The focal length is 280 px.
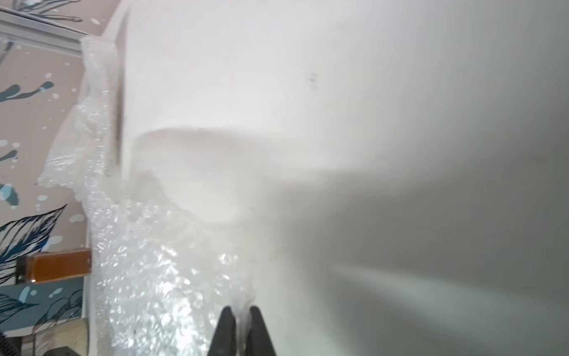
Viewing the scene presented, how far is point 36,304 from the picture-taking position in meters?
0.51

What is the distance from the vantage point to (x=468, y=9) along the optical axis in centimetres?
7.4

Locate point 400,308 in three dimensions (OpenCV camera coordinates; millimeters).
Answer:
(31, 33, 86)

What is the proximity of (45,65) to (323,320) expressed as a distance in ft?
2.23

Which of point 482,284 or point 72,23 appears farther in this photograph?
point 72,23

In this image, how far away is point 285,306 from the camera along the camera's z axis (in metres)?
0.12

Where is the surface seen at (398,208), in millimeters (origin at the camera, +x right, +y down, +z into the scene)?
(31, 8, 86)

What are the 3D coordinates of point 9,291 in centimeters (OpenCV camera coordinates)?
(-53.6, 20.8, 48.0)

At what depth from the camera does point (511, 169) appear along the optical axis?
0.07 meters

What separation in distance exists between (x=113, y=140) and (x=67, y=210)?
0.34 meters

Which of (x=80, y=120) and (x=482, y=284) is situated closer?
(x=482, y=284)

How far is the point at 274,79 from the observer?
12.1 centimetres

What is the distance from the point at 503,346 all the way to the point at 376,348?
31mm

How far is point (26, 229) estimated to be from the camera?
0.49 m

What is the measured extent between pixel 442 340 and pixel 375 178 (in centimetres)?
4.1

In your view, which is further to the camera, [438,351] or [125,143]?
[125,143]

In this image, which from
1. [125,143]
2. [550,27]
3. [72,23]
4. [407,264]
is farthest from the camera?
[72,23]

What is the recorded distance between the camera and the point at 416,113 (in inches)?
3.22

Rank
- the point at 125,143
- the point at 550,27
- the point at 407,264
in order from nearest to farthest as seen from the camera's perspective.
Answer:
the point at 550,27 → the point at 407,264 → the point at 125,143

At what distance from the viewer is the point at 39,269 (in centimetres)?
40.4

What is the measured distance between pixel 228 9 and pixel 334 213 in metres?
0.12

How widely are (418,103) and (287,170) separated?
51 mm

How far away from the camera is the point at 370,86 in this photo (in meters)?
0.09
